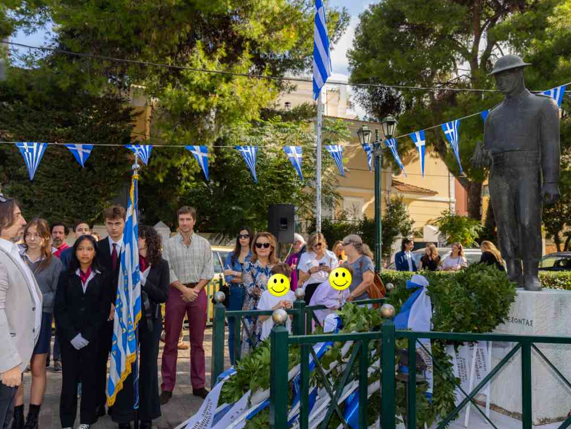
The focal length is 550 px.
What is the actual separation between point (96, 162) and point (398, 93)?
14.8m

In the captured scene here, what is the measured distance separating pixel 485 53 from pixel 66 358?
73.6ft

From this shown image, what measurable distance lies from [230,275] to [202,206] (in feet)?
45.6

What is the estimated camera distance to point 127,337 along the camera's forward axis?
468 centimetres

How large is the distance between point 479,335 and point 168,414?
3.55 m

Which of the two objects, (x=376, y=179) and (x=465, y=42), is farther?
(x=465, y=42)

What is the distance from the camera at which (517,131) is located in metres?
4.86

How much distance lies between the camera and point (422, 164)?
13.9 metres

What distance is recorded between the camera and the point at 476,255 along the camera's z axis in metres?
16.9

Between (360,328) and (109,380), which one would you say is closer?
(360,328)

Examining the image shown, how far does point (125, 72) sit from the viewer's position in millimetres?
18640

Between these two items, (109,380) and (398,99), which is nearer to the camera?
(109,380)

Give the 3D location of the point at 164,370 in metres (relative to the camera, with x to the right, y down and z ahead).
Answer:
(-1.32, 1.70, 5.89)

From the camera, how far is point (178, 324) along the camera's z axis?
19.5 feet

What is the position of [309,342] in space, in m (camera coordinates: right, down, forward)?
(0.12, 0.66, 2.86)

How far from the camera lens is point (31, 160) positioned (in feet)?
41.1

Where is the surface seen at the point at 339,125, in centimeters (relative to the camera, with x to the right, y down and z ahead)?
(223, -371, 2290)

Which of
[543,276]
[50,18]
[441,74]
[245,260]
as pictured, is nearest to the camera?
[245,260]

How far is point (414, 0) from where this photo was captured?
2279 cm

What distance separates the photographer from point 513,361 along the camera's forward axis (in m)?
4.44

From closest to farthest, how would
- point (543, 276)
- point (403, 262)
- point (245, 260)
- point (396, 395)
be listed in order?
point (396, 395) → point (245, 260) → point (543, 276) → point (403, 262)

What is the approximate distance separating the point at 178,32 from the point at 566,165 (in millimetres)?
14916

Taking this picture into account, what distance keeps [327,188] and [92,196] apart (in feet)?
30.9
